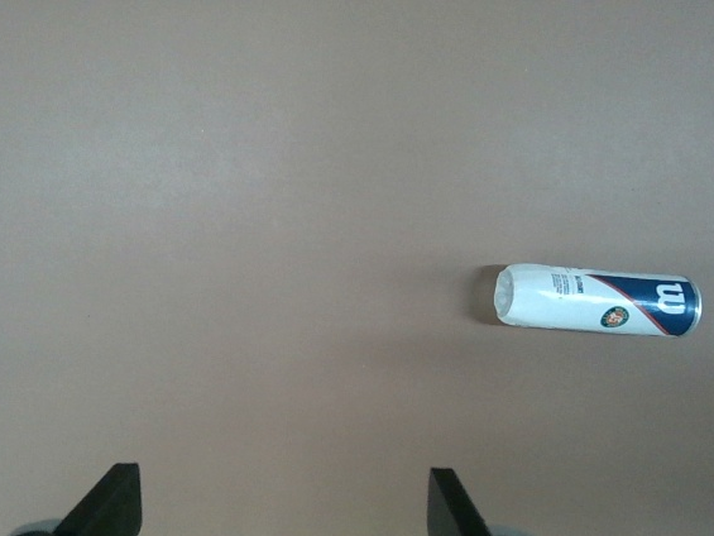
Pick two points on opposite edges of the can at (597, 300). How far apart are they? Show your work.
Physical span ≈ 7.0 cm
Opposite edges: (595, 331), (599, 271)
Span in the image = √((599 - 595)² + (331 - 271)²) = 60 px
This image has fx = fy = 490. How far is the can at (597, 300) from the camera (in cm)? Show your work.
Distance = focal length × physical span / span in the image = 490 × 7.0 / 60 = 57.2 cm
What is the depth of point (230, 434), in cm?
65.6
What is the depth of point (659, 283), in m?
0.556
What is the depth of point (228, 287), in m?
0.618
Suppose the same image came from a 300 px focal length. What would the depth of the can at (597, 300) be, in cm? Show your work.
Distance = focal length × physical span / span in the image = 300 × 7.0 / 60 = 35.0 cm
